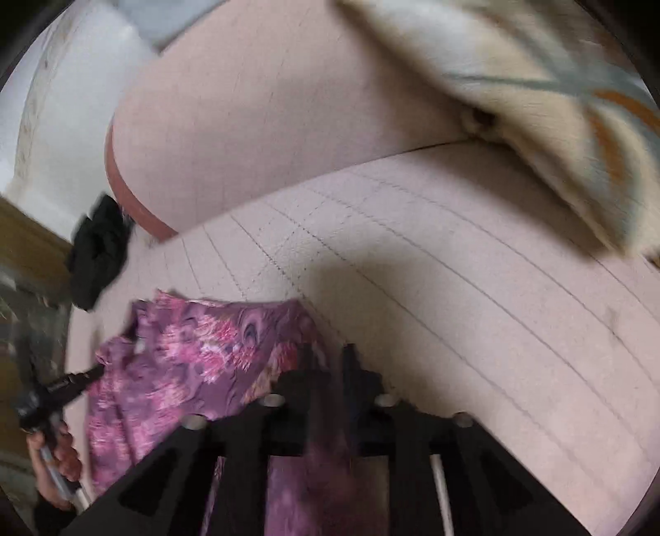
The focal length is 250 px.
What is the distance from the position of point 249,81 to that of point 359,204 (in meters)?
0.14

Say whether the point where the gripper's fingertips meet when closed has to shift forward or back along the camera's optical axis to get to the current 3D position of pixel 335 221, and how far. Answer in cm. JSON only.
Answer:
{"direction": "forward", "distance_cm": 5.2}

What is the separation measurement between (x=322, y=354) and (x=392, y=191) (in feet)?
0.40

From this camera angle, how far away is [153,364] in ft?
0.61

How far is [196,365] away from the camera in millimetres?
165

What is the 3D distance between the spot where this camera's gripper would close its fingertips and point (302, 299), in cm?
4.8

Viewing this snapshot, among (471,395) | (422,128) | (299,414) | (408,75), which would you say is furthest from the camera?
(422,128)

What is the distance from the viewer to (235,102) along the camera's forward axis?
0.517 ft

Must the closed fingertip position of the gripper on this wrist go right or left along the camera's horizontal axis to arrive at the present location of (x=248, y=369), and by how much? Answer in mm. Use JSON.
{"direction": "left", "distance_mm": 48}

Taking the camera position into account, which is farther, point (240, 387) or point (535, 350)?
point (240, 387)

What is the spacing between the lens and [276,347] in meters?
0.14

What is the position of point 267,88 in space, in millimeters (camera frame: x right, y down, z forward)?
(-45, -148, 147)

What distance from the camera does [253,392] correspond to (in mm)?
130

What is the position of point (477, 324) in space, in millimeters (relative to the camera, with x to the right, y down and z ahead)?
(78, 21, 113)

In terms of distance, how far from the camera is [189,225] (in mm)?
277

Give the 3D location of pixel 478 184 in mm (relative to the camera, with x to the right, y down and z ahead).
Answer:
(103, -67, 140)

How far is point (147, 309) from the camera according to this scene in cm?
21.9

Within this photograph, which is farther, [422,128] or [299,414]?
[422,128]

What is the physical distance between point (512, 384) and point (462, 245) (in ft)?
0.27

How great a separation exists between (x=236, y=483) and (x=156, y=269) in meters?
0.33

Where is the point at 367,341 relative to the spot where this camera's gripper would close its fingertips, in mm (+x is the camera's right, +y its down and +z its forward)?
(21, -5, 7)

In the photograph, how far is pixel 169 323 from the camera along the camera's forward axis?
193mm

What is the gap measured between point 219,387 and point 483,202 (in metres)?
0.21

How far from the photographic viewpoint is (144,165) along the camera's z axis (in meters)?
0.21

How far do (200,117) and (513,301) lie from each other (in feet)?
0.89

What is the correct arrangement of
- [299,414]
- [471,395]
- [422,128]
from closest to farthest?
[299,414]
[471,395]
[422,128]
